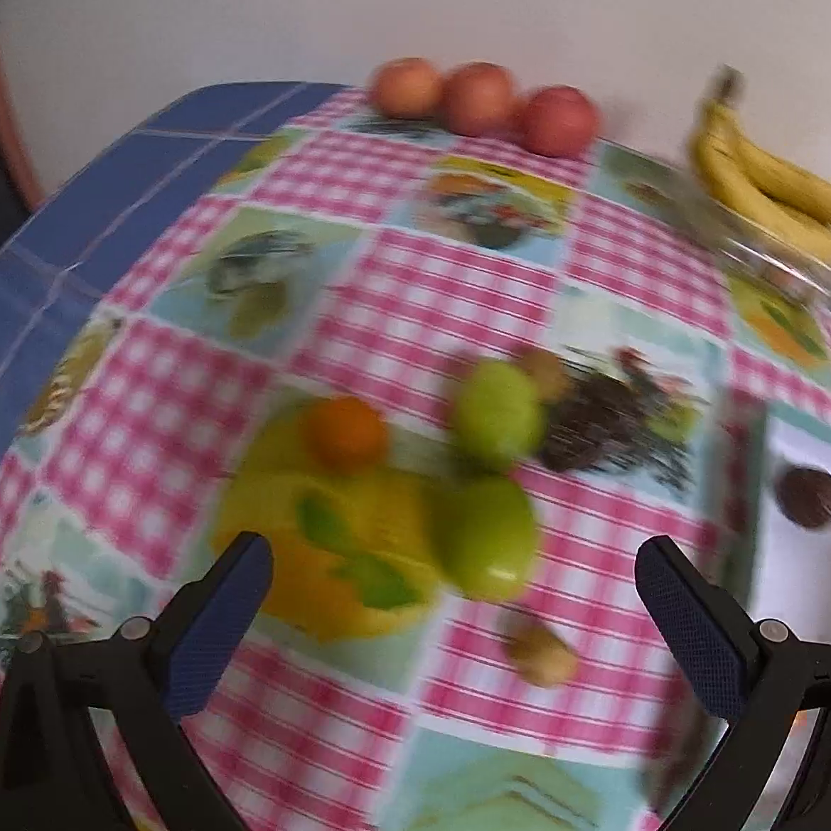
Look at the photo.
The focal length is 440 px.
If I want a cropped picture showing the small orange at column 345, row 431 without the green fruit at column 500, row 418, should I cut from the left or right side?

right

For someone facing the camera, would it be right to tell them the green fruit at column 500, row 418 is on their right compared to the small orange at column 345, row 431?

no

